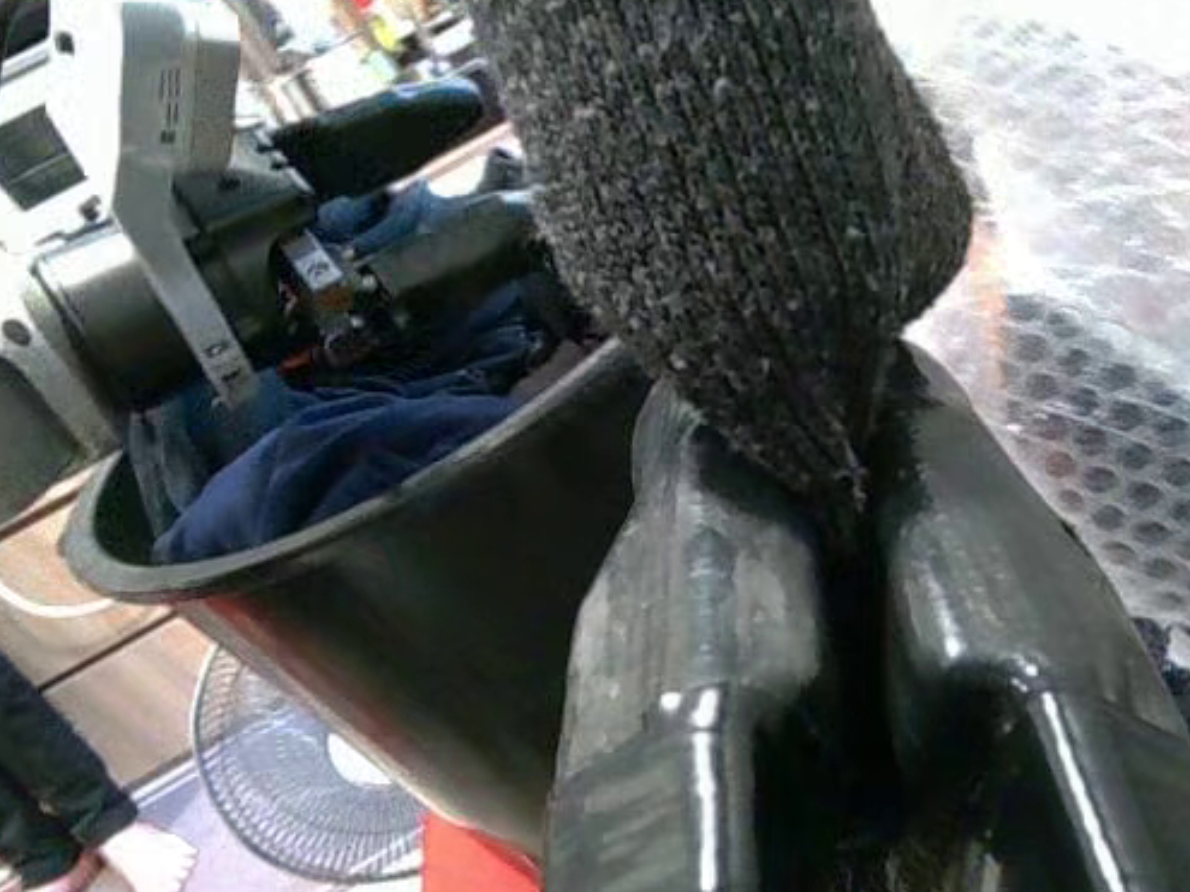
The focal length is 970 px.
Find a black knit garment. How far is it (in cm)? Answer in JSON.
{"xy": [751, 195], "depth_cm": 6.0}
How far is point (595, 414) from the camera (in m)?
0.278
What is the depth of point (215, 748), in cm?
76.3
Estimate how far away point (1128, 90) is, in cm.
15.8
